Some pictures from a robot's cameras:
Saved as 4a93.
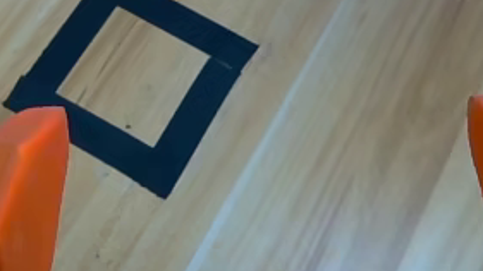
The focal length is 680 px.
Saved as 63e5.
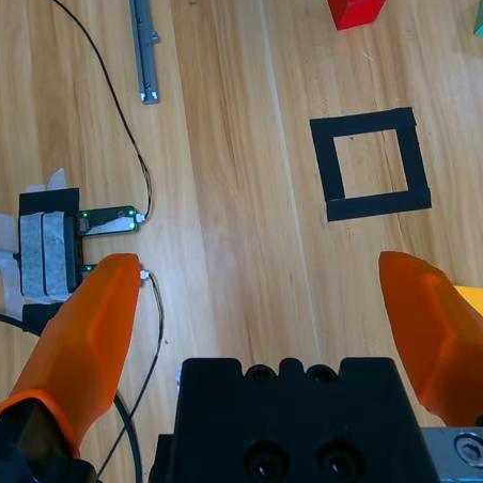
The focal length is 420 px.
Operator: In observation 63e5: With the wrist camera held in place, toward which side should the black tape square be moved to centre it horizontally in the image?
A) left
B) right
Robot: A) left
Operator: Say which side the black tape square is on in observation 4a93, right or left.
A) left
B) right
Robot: A) left
